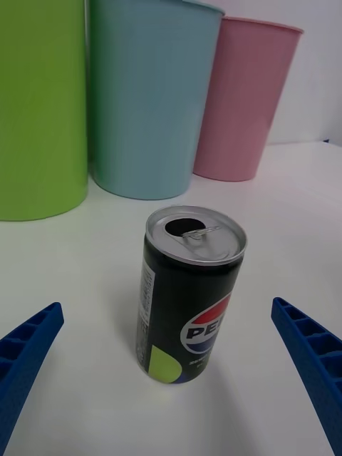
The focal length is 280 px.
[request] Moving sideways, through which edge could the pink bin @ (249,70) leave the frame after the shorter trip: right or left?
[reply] Right
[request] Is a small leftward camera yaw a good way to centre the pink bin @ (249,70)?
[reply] No
